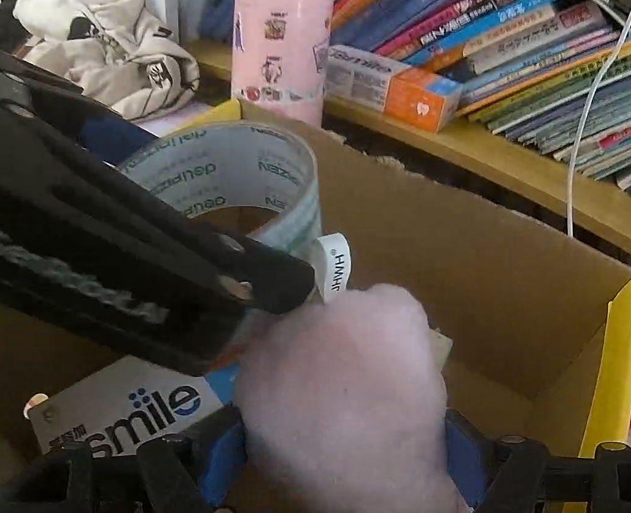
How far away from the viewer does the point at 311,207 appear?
15.1 centimetres

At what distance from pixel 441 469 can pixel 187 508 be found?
0.080 metres

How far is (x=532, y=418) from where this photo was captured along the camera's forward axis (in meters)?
0.238

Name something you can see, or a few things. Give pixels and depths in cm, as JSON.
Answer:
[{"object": "cardboard box", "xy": [479, 280], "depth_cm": 23.1}]

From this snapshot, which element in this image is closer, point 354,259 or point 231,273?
point 231,273

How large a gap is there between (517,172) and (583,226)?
79 millimetres

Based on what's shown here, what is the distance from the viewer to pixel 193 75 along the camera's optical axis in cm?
48.8

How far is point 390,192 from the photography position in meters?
0.234

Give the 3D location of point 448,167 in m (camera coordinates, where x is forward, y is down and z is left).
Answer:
(0.443, -0.091, -0.132)

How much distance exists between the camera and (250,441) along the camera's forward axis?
121 millimetres

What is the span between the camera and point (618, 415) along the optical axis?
4.91 inches

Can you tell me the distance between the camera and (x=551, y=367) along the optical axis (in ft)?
0.755

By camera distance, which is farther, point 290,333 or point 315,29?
point 315,29

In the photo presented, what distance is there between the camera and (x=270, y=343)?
0.129 meters

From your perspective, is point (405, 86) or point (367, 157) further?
point (405, 86)

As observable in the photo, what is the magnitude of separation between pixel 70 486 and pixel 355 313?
0.090m

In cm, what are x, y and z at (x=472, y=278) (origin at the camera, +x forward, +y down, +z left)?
(23.2, 1.0, -8.3)

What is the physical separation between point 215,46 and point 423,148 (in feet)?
1.057
